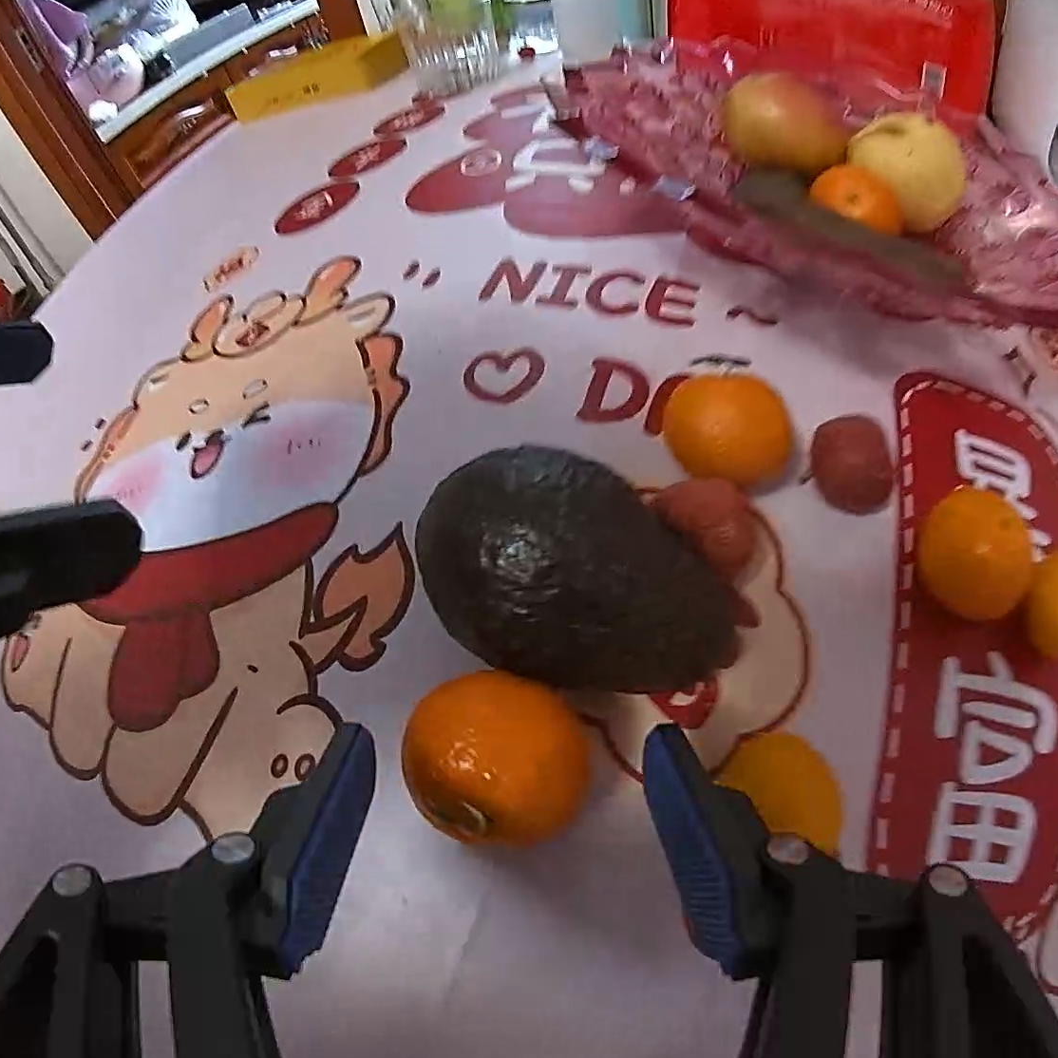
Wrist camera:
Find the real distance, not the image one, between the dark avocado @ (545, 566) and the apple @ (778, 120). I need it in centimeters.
25.0
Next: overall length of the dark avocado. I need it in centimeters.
7.3
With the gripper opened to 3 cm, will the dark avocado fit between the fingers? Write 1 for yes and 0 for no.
0
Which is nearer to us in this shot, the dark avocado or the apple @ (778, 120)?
dark avocado
